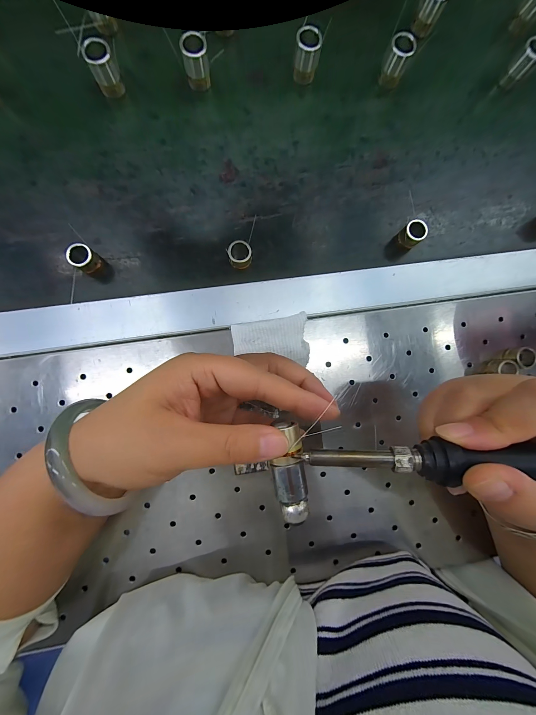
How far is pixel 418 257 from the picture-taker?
25.5cm

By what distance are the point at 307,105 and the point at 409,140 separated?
0.109 m

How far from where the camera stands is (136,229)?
9.69 inches

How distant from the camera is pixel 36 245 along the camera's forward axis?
244mm

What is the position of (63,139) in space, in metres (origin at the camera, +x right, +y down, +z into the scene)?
(-0.196, -0.209, 0.250)

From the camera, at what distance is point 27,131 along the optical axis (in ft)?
0.821

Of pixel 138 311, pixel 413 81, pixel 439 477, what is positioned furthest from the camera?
pixel 413 81

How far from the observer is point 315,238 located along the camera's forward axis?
0.251 m

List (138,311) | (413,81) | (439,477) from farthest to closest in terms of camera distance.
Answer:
(413,81) → (138,311) → (439,477)

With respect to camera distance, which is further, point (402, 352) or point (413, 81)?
point (413, 81)

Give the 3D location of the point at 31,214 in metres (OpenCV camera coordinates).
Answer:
(-0.220, -0.133, 0.243)

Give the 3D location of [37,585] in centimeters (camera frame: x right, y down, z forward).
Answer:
(-14.2, 14.0, 16.1)

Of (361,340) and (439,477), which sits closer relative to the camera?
(439,477)

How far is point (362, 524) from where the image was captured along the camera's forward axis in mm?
242

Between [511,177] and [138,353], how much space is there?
41.2 centimetres

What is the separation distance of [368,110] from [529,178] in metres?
0.182

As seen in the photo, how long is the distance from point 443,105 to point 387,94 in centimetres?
5.9

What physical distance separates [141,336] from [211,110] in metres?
0.232

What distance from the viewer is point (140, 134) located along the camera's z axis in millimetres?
251

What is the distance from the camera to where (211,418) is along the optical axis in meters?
0.178

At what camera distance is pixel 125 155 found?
0.818 ft

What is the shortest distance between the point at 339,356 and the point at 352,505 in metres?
0.138
